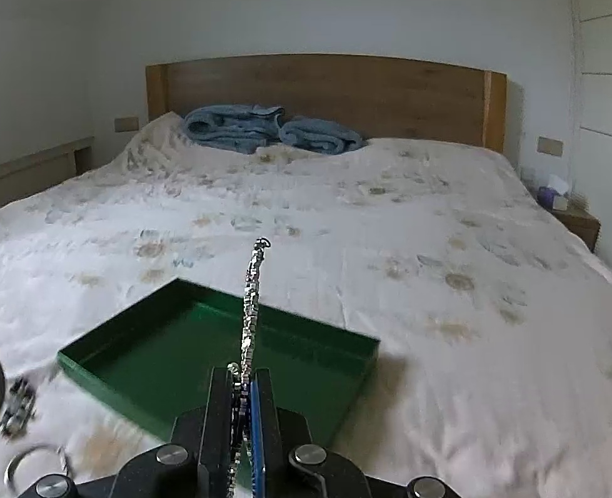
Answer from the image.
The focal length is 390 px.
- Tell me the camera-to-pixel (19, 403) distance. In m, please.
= 0.3
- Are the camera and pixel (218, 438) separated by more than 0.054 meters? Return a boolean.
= true
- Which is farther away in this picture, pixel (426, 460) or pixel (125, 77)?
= pixel (125, 77)
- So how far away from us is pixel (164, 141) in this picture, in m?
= 1.6
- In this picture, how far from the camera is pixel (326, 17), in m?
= 1.7
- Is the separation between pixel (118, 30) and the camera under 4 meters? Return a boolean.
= true
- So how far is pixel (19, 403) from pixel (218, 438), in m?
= 0.4
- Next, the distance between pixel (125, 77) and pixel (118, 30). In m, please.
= 0.3
